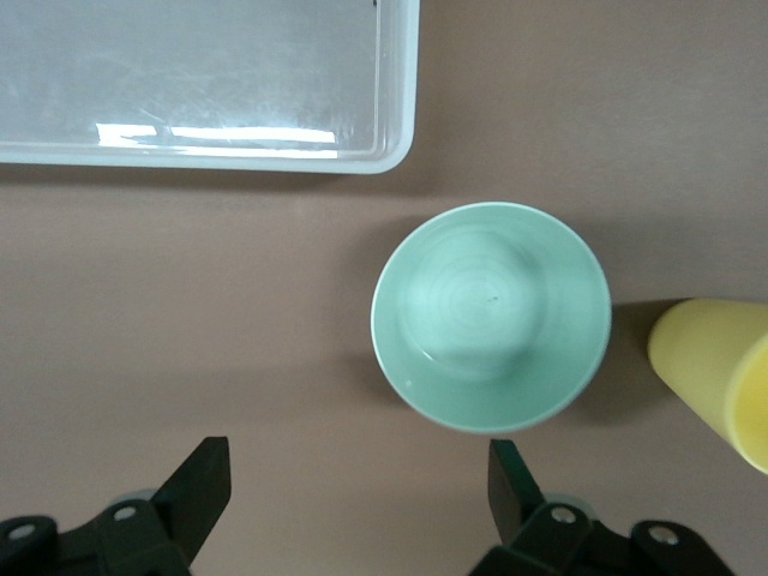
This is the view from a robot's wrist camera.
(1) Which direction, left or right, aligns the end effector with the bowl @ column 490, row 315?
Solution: Right, judging by the image.
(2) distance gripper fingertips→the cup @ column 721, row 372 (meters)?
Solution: About 0.172 meters.
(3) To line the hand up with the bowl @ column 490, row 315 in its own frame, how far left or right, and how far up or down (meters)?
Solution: It's 0.072 meters to the right and 0.038 meters up in the gripper's frame.
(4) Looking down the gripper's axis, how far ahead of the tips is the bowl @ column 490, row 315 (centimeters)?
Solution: Estimated 12.2 centimeters.
